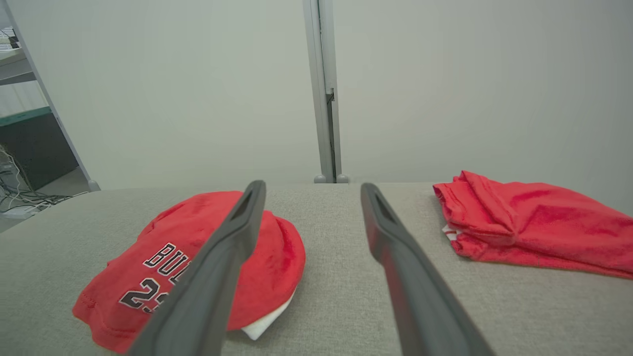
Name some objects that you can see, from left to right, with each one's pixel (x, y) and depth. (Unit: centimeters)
folded red cloth: [116, 304], 18.5 cm
folded red cloth: [542, 225], 25.1 cm

